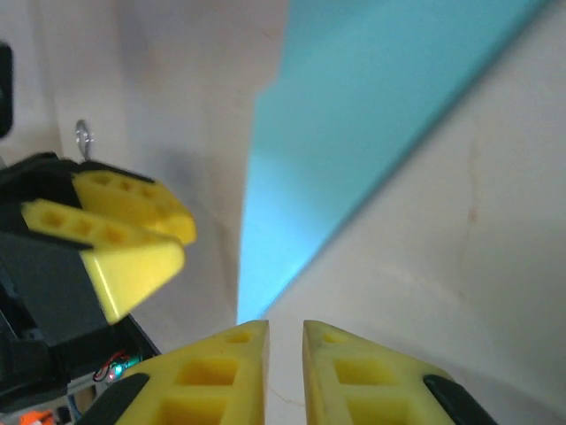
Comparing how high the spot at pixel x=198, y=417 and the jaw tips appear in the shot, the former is lower.
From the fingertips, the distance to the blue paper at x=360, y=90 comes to 8.0 centimeters.
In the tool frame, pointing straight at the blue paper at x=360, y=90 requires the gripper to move up.
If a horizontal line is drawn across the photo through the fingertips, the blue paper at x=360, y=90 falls above it.
